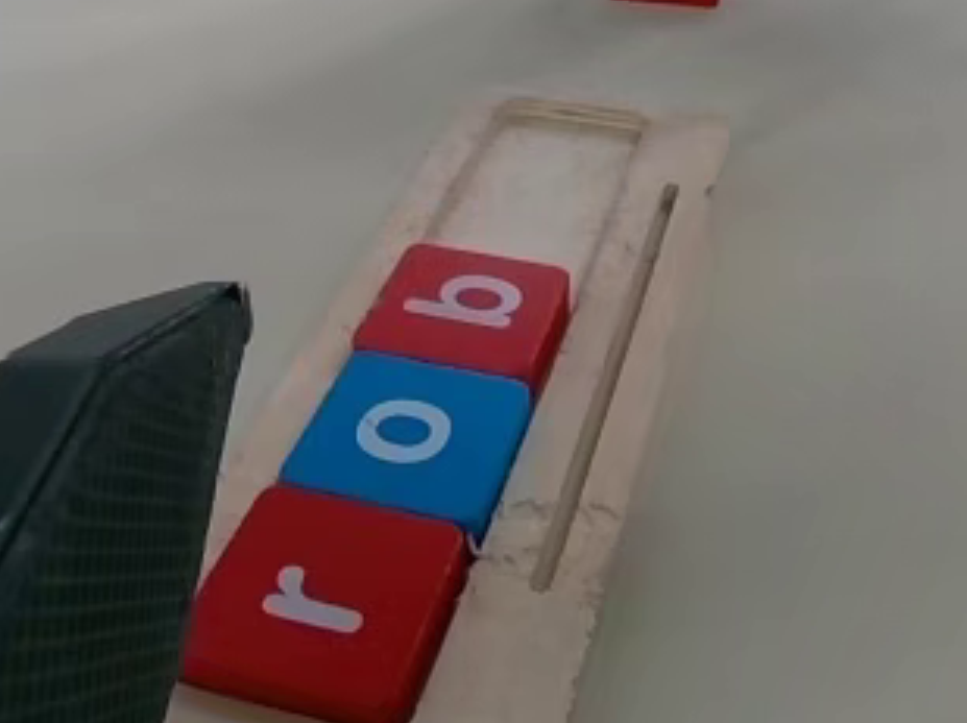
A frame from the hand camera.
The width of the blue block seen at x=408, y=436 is 33 millimeters.
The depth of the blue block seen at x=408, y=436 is 197 millimeters.
